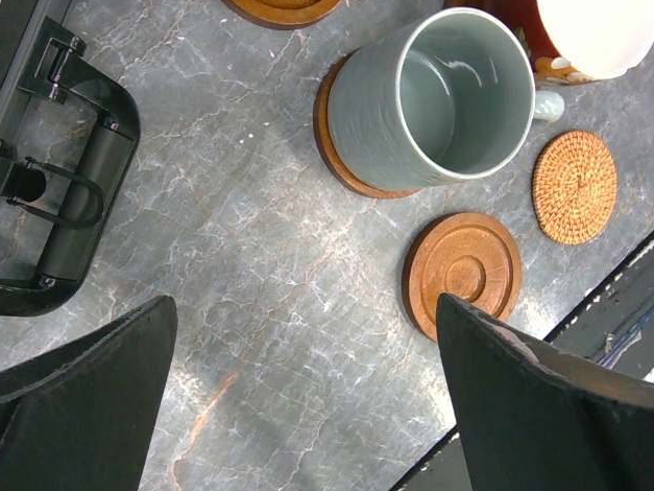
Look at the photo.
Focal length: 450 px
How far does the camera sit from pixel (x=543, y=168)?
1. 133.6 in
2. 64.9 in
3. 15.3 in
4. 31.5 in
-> 3
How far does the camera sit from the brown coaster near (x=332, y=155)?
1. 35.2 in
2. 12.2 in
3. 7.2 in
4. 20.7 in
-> 2
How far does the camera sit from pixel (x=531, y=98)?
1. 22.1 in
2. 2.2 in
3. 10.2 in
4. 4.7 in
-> 3
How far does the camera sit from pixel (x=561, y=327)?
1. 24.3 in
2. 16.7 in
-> 2
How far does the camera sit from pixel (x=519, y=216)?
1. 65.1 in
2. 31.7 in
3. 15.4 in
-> 3
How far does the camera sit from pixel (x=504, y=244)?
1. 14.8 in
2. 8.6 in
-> 1
